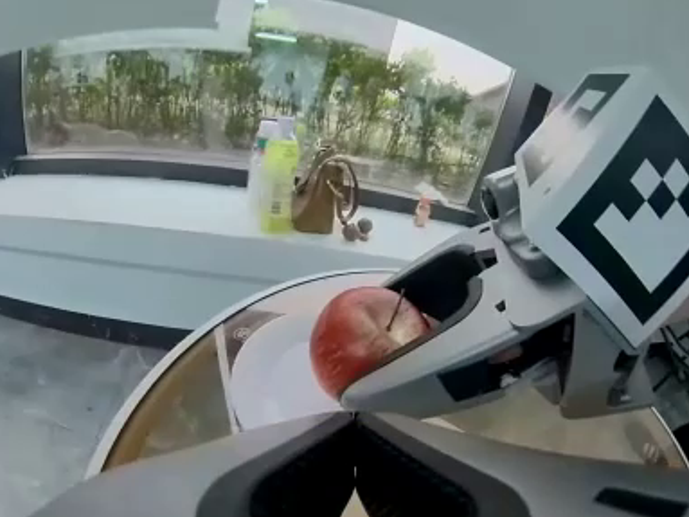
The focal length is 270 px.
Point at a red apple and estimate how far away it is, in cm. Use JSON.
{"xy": [358, 341], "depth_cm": 15.0}
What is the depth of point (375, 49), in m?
0.656
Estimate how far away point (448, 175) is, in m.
0.917
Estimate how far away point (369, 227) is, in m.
0.648
